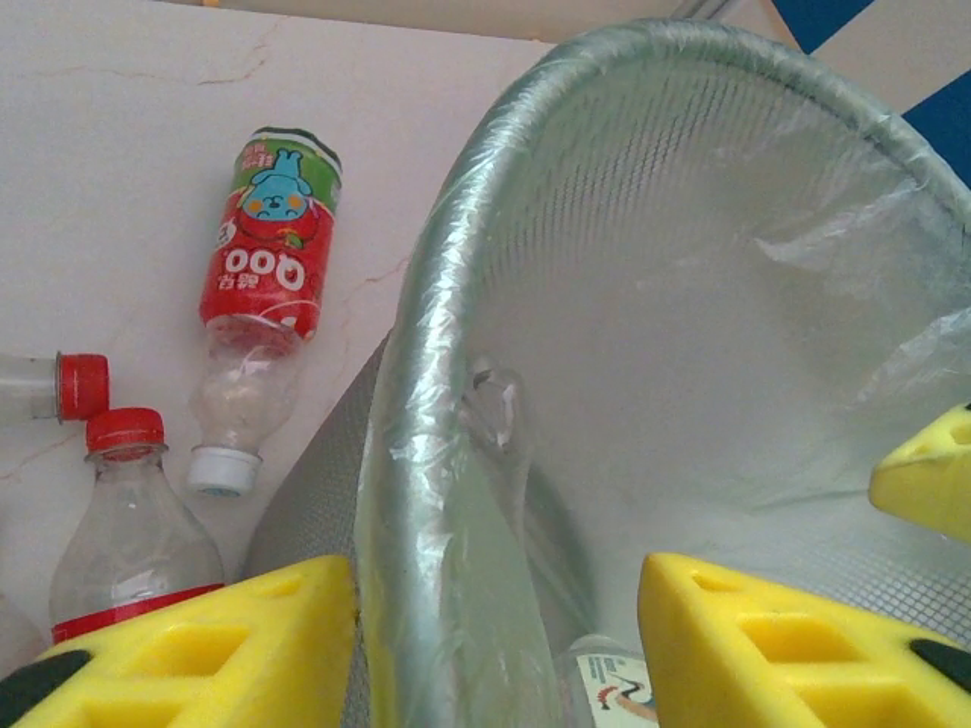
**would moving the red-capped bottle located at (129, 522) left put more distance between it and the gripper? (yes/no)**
yes

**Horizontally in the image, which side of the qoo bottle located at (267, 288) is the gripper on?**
right

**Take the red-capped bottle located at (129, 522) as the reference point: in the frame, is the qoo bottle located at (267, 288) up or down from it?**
up

